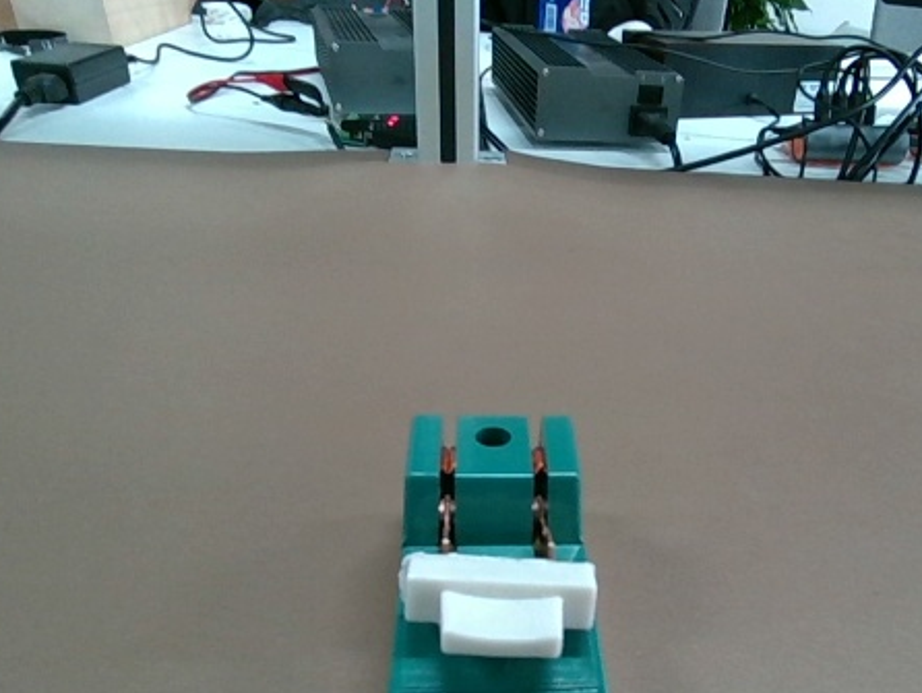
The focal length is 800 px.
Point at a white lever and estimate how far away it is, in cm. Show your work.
Location: (499, 605)
Edges: (402, 599), (594, 613)
Size in pixels = √((594 - 402)² + (613 - 599)²) = 193 px
Actual size ≈ 3.7 cm
Distance from the camera = focal length × actual size / size in pixels = 800 × 3.7 / 193 = 15.3 cm
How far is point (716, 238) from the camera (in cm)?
45.8
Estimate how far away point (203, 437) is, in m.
0.26
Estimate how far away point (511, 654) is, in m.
0.14
